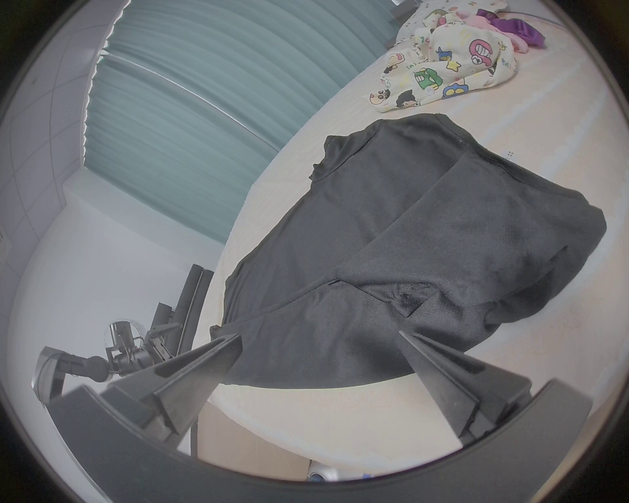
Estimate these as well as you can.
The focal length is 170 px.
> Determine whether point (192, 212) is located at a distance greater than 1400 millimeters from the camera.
Yes
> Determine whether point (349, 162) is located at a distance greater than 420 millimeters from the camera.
No
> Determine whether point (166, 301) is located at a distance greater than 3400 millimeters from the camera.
No
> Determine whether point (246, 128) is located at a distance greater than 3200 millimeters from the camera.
No
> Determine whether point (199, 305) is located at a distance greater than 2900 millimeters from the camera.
No
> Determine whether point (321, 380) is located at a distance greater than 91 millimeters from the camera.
Yes
